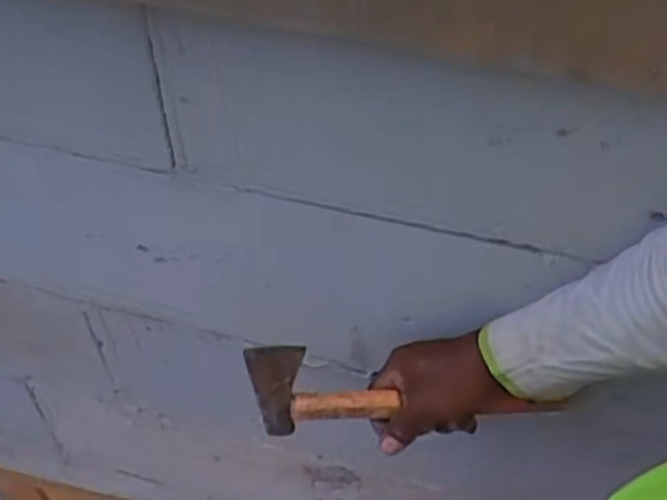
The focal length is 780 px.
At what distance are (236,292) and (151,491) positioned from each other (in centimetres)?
54.2

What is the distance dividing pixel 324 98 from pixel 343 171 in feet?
0.243

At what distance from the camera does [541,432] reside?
0.803 metres

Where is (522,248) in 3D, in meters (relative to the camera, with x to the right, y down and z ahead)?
(0.141, -0.001, 0.578)

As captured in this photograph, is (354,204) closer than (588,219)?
No

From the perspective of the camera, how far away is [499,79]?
46.6 cm

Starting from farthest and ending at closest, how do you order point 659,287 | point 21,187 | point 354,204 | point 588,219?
point 21,187 > point 354,204 > point 588,219 > point 659,287

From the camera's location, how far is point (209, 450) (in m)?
0.997

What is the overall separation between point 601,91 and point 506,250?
15.8 cm

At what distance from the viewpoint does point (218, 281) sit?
71.5 centimetres

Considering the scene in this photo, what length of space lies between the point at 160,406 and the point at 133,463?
191 mm

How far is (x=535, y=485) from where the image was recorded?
856 mm

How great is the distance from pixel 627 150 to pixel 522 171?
68mm

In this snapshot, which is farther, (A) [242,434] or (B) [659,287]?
(A) [242,434]

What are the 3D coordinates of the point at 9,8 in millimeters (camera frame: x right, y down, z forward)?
(-223, -166, 537)

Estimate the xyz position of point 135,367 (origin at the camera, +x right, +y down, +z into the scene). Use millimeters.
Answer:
(-225, 134, 886)

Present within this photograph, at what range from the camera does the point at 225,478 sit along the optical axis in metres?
1.047

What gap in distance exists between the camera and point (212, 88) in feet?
1.789

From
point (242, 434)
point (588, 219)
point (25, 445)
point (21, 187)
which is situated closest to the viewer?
point (588, 219)

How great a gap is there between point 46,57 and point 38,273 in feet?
0.952

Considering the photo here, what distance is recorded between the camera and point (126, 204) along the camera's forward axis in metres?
0.677

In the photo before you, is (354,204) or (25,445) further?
(25,445)

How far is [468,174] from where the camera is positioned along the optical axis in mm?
541
